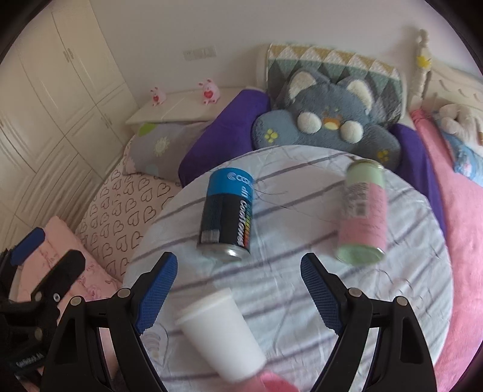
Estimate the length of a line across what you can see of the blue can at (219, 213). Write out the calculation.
Actual size ≈ 6.1 cm
Endpoints: (202, 212), (252, 216)
Apparent size = sqrt((252 - 202)^2 + (216 - 212)^2) = 50 px
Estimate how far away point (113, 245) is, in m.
0.835
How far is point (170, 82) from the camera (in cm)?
120.6
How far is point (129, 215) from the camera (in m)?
0.918
